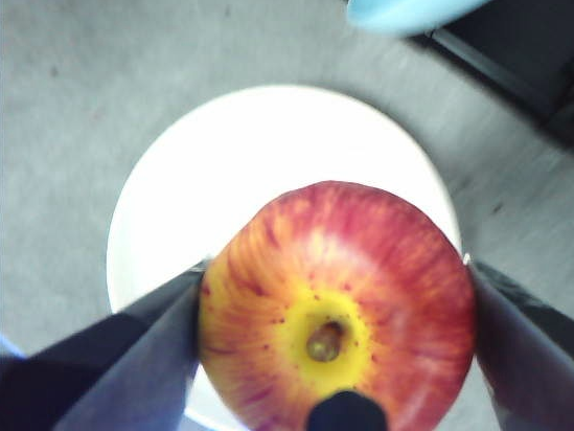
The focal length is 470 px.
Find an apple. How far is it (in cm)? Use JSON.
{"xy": [342, 292], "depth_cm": 9.8}
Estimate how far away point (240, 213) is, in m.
0.30
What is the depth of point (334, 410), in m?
0.07
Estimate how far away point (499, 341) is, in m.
0.11
